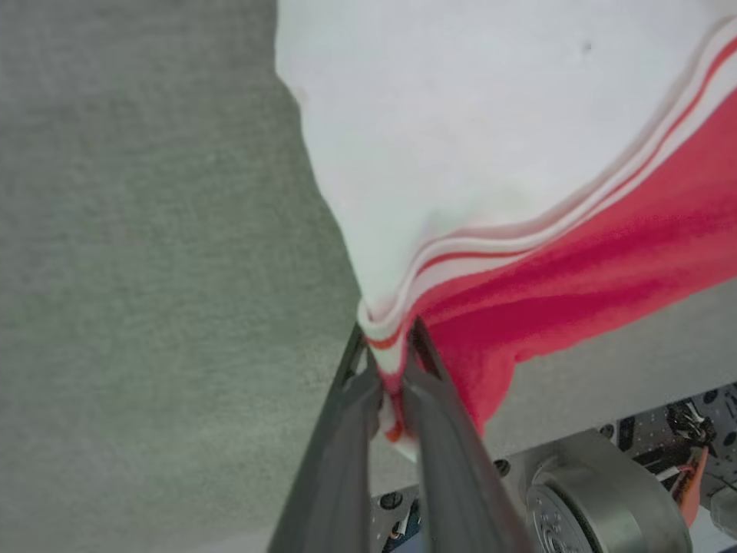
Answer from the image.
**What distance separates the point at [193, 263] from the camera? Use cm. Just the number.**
11.2

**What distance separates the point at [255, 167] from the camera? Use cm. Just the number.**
10.2

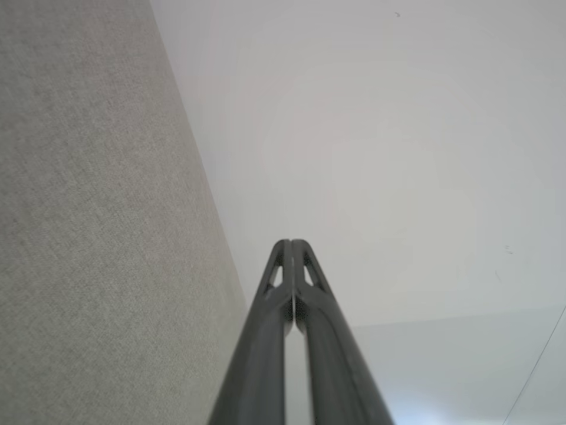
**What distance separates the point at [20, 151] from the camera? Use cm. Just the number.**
15.2

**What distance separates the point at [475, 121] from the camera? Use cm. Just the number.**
46.4

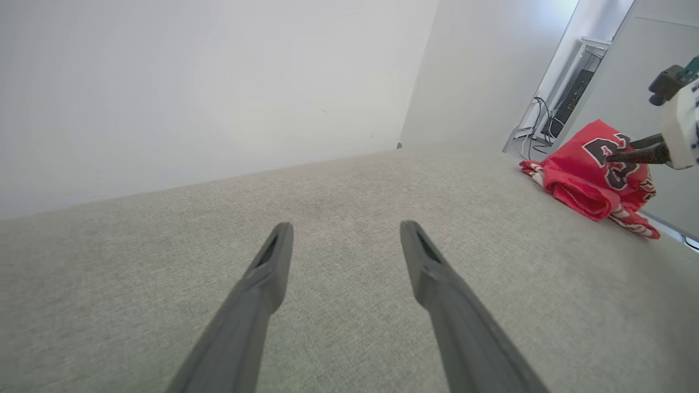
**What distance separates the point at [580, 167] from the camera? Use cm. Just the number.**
38.1

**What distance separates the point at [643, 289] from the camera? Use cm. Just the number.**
25.1

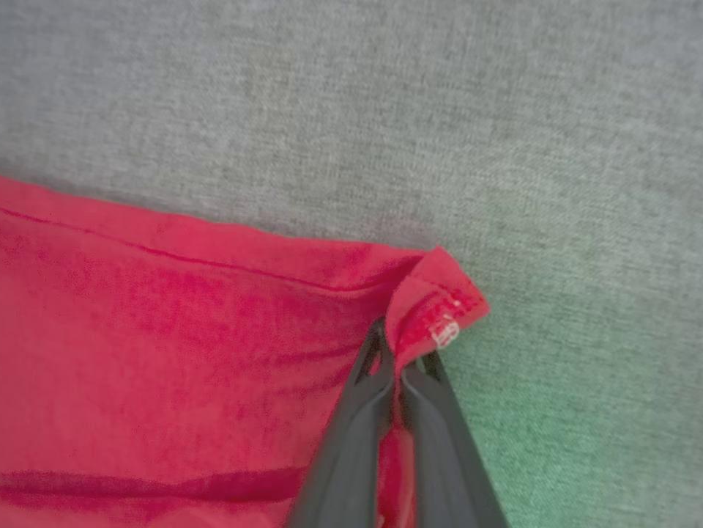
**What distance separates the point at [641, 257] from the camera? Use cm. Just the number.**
8.6

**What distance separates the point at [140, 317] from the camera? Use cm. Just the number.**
10.1

